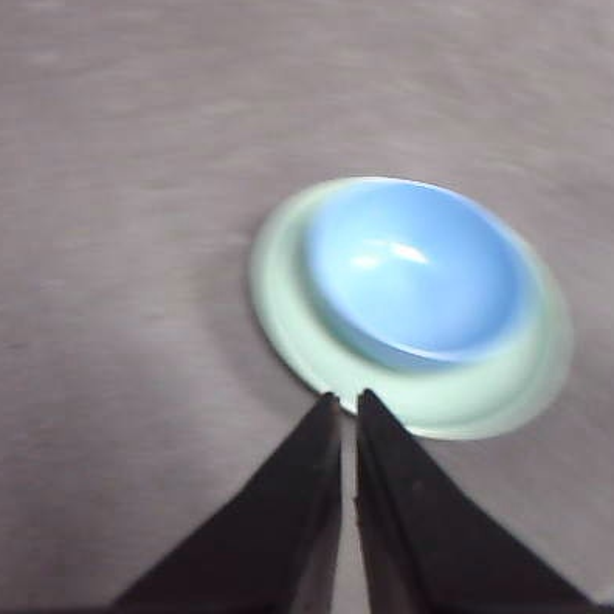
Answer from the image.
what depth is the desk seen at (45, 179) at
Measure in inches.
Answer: ~18.9 in
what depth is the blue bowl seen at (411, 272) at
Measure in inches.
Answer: ~19.0 in
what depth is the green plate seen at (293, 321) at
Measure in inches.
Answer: ~17.5 in
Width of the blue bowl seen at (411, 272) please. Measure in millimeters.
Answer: ~144 mm
